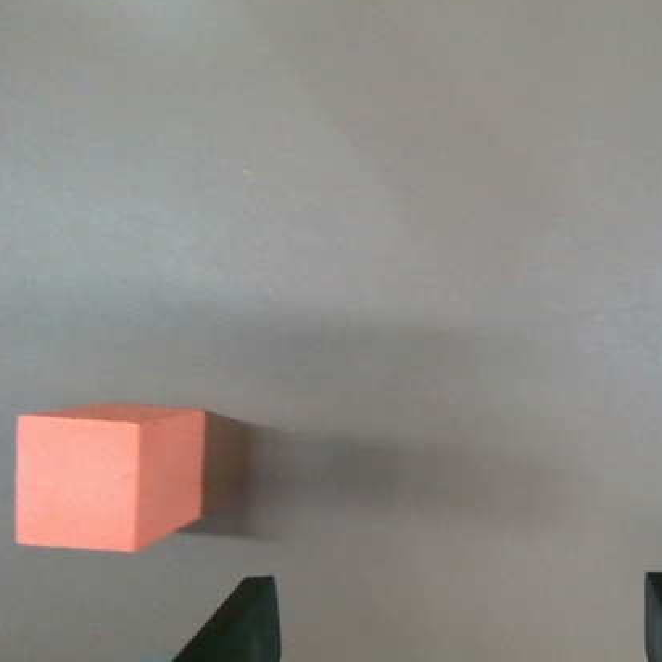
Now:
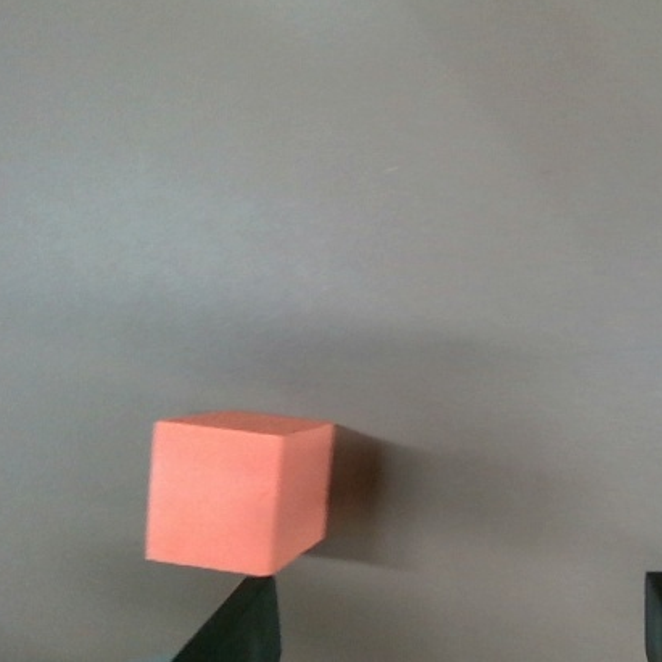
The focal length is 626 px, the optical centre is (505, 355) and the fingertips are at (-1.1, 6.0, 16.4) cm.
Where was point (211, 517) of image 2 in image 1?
[77, 502]
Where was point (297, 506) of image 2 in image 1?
[164, 488]
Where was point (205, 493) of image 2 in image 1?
[69, 480]
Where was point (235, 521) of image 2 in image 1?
[100, 503]
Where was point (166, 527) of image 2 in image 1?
[35, 513]
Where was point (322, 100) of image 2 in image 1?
[176, 106]
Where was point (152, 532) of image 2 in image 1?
[21, 518]
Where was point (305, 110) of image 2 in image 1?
[160, 116]
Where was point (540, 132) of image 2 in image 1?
[380, 131]
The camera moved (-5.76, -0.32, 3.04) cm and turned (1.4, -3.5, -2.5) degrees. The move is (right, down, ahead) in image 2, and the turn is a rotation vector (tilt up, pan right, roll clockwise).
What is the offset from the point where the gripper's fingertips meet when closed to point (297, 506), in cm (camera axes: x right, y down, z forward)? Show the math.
Match in image 1: (164, 488)
Lens distortion: small
Corrected for the turn = (164, 488) rotated by (-1.4, 3.5, 2.5) degrees = (205, 486)
Shift in x = 205 - 297 = -92 px
Pixels from centre = 205 - 505 = -300 px
Depth = (focal length × move right - pixels from centre × move ahead) / shift = (626 × (-5.76) - (-300) × 3.04) / (-92) = (-3605.76 - (-912)) / (-92) = -2693.76 / (-92) = 29.3 cm
Right of the camera = (x - centre x) × depth / focal length = (297 - 505) × 29.3 / 626 = -9.7 cm
Down from the camera = (y - centre y) × depth / focal length = (506 - 355) × 29.3 / 626 = 7.1 cm
Offset = (right, down, depth) - fingertips = (-9.7, 7.1, 29.3) - (-1.1, 6.0, 16.4) = (-8.6, 1.1, 12.9) cm
Would the fingertips close on that exact spot? no
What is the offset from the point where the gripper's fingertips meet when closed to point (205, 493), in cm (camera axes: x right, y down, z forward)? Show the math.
Match in image 1: (69, 480)
Lens distortion: small
Corrected for the turn = (69, 480) rotated by (-1.4, 3.5, 2.5) degrees = (117, 473)
Shift in x = 117 - 205 = -88 px
Pixels from centre = 117 - 505 = -388 px
Depth = (focal length × move right - pixels from centre × move ahead) / shift = (626 × (-5.76) - (-388) × 3.04) / (-88) = (-3605.76 - (-1179.52)) / (-88) = -2426.24 / (-88) = 27.6 cm
Right of the camera = (x - centre x) × depth / focal length = (205 - 505) × 27.6 / 626 = -13.2 cm
Down from the camera = (y - centre y) × depth / focal length = (493 - 355) × 27.6 / 626 = 6.1 cm
Offset = (right, down, depth) - fingertips = (-13.2, 6.1, 27.6) - (-1.1, 6.0, 16.4) = (-12.1, 0.1, 11.2) cm
Would the fingertips close on that exact spot? no
